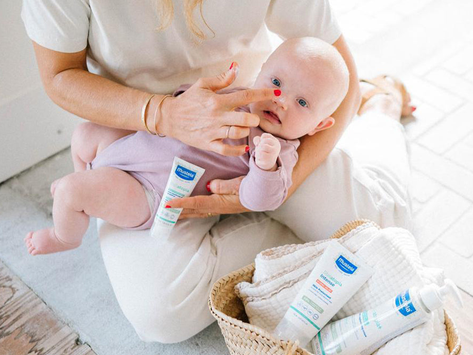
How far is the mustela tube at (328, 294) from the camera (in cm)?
107.9
